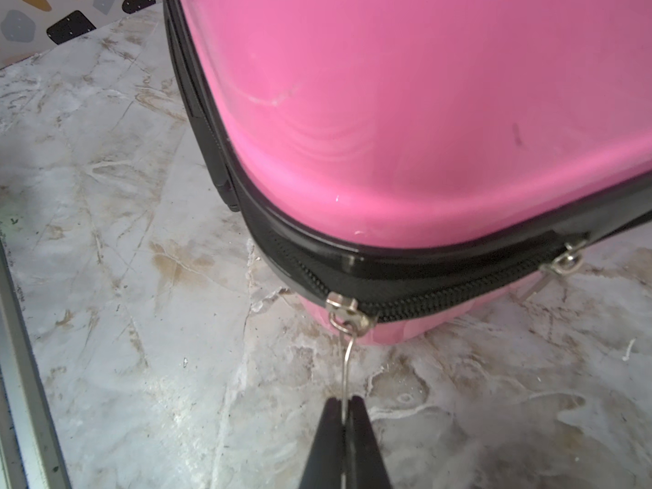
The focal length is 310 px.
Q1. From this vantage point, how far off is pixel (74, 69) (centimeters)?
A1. Close to 38.0 centimeters.

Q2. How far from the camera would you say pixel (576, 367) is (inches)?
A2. Close to 7.4 inches.

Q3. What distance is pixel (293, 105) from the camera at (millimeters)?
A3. The depth is 63 millimeters.

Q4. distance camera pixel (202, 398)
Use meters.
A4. 0.204 meters, roughly.

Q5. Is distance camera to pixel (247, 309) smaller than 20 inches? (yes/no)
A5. yes

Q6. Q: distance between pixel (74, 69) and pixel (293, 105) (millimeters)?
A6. roughly 461 millimeters

